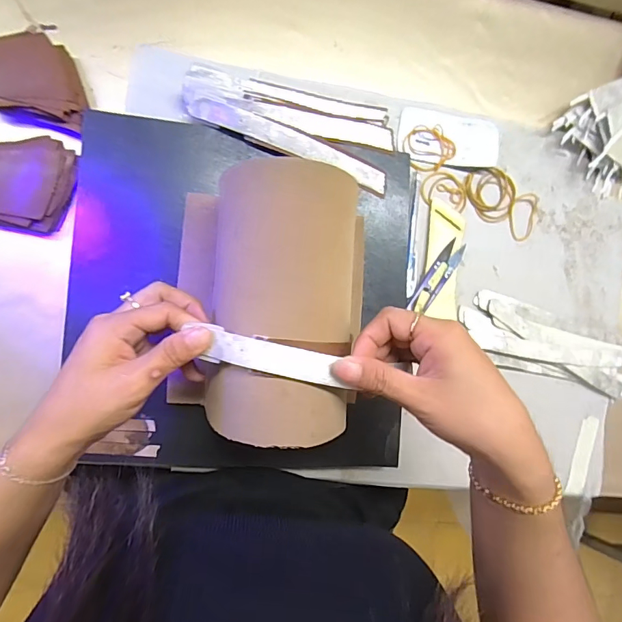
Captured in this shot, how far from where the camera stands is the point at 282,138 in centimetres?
38.6

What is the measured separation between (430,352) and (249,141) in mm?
254

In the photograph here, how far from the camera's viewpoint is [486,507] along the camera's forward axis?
293 millimetres

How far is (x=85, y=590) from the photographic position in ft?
0.616

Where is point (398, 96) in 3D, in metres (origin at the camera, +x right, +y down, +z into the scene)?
(0.091, -0.222, 0.442)

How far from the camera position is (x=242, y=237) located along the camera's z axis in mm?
291

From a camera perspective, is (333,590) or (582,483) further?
(582,483)

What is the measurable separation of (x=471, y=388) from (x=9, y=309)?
0.390m

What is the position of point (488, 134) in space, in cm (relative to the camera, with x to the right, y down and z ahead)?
(18.4, -18.3, 44.3)

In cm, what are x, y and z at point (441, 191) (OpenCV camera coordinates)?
(13.5, -12.4, 44.1)

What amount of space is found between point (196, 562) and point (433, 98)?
18.05 inches

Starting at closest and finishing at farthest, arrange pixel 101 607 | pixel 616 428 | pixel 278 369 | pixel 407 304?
pixel 101 607 < pixel 278 369 < pixel 407 304 < pixel 616 428

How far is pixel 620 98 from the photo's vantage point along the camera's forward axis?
0.436 metres

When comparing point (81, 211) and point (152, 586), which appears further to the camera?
point (81, 211)

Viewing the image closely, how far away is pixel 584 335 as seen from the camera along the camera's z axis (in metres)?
0.456

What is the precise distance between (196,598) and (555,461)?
0.415m

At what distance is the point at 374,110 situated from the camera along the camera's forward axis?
1.409ft

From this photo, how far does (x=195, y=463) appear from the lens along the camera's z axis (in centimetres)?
39.2

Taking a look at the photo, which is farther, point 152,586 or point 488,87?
point 488,87

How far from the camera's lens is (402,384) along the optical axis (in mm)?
254

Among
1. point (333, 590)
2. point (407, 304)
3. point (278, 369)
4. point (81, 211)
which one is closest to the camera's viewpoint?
point (333, 590)

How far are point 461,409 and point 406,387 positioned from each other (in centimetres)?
3.2

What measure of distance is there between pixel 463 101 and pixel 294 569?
17.87 inches
